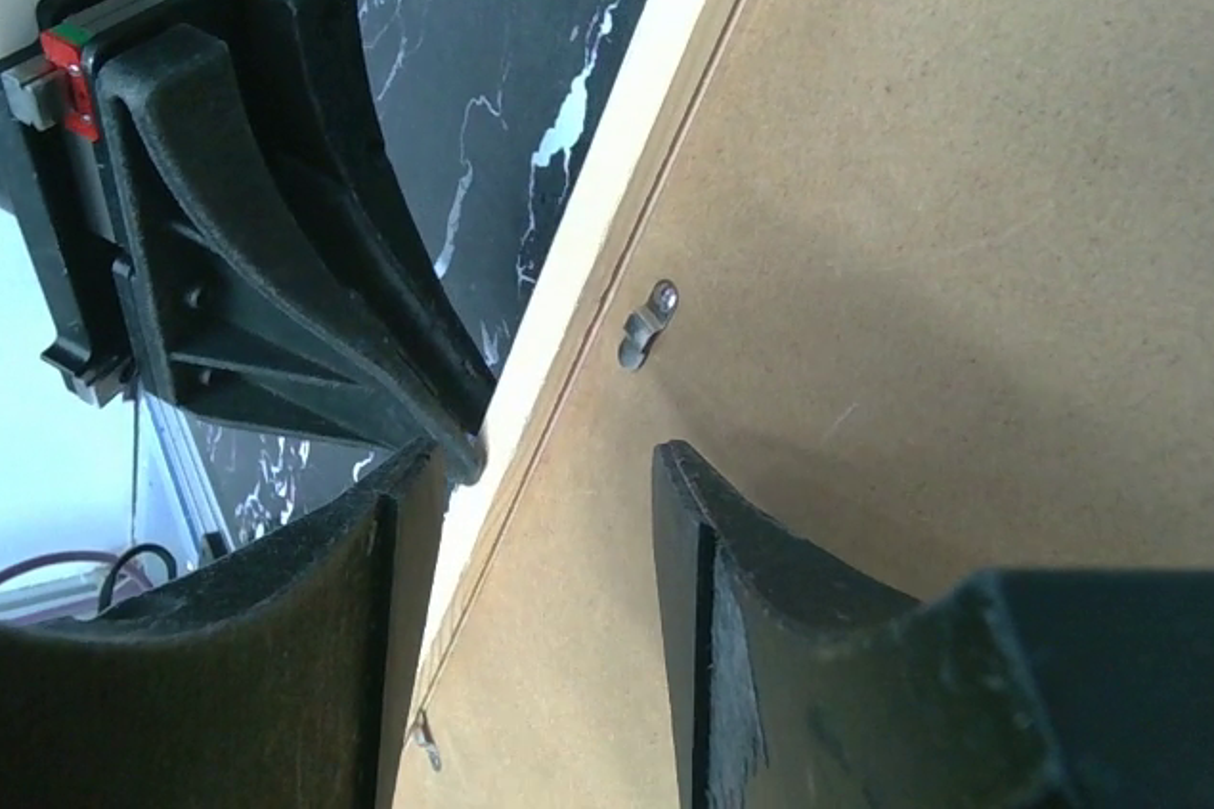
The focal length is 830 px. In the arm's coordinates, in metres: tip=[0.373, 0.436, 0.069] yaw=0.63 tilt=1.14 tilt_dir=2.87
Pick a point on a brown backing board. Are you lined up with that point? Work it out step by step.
Brown backing board: pixel (1016, 230)
Where the gripper would land if lowered vertically: (682, 436)
Gap right in the image ≈ 0.067 m
Gap up in the image ≈ 0.038 m
Image right, in the arm's axes = (cos(yaw), sin(yaw)) = (cos(0.63), sin(0.63)) = (0.808, 0.589)
Image up, in the arm's axes = (-sin(yaw), cos(yaw)) = (-0.589, 0.808)
Move = gap right × image right + gap up × image up = 0.067 × (0.808, 0.589) + 0.038 × (-0.589, 0.808) = (0.032, 0.070) m
New position = tip + move = (0.373, 0.436) + (0.032, 0.070) = (0.405, 0.506) m
Distance to move = √(0.032² + 0.070²) = 0.077 m
Lined up (within 0.02 m)? 0.077 ≥ 0.02, so no
